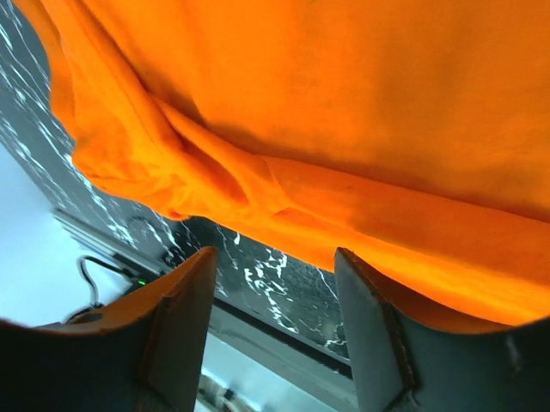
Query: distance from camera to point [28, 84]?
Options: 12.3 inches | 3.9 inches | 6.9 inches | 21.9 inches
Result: 12.3 inches
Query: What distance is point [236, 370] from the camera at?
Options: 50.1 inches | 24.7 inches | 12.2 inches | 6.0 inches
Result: 24.7 inches
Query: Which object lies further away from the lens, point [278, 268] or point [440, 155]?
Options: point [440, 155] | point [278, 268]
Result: point [278, 268]
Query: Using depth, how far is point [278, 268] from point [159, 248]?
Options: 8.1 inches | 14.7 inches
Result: 8.1 inches
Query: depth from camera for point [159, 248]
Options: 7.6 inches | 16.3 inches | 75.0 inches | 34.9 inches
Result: 16.3 inches
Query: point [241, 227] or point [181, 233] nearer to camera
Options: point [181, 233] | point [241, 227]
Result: point [241, 227]
